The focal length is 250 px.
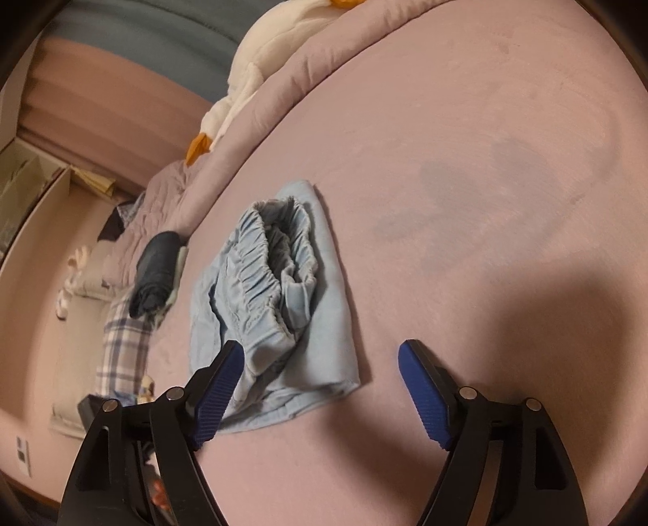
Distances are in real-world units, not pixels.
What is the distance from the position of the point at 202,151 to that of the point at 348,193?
2.443 feet

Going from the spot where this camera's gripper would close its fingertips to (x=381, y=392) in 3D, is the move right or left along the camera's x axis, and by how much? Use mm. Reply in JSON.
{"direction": "right", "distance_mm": 27}

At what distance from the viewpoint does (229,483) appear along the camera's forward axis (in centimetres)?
16.1

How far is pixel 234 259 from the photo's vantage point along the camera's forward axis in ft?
0.57

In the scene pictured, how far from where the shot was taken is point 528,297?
77 millimetres

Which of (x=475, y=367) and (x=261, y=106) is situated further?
(x=261, y=106)

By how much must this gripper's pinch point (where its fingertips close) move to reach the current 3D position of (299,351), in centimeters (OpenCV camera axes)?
(-1.5, 0.5, 0.8)

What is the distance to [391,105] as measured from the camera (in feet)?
0.62

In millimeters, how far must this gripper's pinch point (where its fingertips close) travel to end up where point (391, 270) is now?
54

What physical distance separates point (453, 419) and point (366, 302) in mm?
84

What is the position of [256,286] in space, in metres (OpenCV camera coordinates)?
(-0.041, 0.006, 0.149)

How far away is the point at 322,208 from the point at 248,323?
0.341 ft

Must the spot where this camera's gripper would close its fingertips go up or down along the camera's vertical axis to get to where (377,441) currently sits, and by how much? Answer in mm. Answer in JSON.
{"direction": "down", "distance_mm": 43}

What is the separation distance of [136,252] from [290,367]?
106.4 centimetres

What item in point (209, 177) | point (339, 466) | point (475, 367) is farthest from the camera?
point (209, 177)

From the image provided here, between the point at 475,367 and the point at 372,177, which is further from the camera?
the point at 372,177

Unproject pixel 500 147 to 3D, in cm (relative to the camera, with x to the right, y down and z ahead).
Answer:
(9.9, -7.3, 10.1)

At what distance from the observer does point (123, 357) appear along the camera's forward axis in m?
0.58

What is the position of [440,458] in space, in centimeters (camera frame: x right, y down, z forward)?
(4.9, 7.6, 7.7)

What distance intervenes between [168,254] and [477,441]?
0.72m

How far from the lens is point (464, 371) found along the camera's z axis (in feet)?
0.28

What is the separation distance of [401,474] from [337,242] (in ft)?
0.48

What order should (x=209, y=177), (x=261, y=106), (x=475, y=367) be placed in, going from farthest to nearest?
1. (x=209, y=177)
2. (x=261, y=106)
3. (x=475, y=367)

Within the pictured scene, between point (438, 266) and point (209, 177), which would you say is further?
point (209, 177)

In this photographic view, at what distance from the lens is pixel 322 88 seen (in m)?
0.35

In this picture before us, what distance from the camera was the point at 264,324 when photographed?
12.9 centimetres

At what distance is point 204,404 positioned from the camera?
0.07m
